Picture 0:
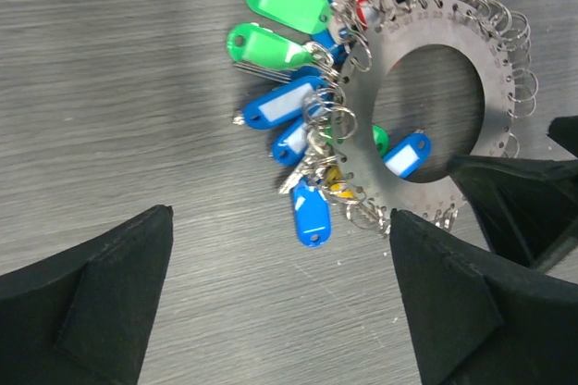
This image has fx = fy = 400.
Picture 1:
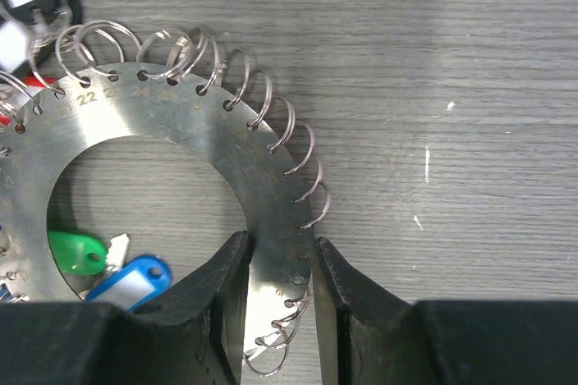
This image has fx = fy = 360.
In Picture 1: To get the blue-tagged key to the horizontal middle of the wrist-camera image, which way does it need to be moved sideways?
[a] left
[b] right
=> b
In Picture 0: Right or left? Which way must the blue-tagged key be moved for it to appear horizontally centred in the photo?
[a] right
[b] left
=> b
